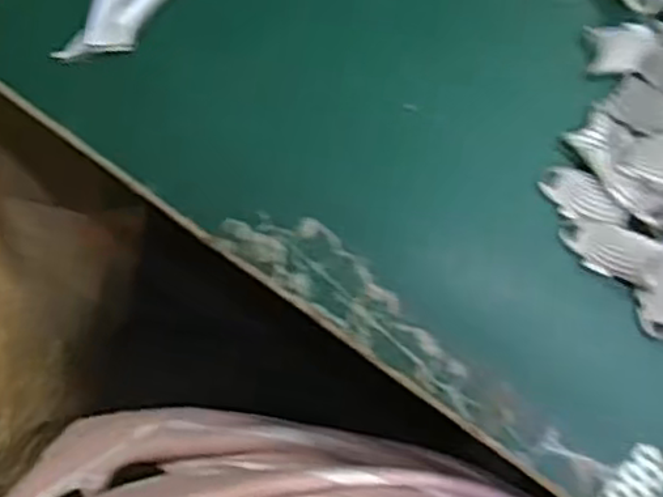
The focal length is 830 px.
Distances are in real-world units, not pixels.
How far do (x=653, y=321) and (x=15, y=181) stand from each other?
1.245 ft

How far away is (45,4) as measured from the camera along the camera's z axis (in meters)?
0.318

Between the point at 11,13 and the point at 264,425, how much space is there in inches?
7.76

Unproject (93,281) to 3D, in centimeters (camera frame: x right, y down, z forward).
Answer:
(-14.6, 2.0, 50.4)

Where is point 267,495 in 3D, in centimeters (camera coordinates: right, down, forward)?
(-2.1, 7.9, 27.0)

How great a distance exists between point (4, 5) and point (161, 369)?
0.215 metres

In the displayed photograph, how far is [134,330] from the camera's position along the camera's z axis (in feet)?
1.472

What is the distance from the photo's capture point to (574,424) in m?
0.285

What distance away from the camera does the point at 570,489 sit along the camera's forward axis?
26.0 centimetres

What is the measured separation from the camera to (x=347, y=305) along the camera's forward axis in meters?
0.268

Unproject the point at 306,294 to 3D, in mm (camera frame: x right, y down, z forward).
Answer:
(-8, 15, 269)

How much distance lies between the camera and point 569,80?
10.89 inches

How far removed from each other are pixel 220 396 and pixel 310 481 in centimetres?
18.2

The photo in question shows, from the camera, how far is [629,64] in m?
0.264

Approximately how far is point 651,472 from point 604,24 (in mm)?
142

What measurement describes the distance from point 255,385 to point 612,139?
0.263m

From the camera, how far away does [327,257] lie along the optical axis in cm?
26.9

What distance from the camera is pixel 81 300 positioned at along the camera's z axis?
49.2cm
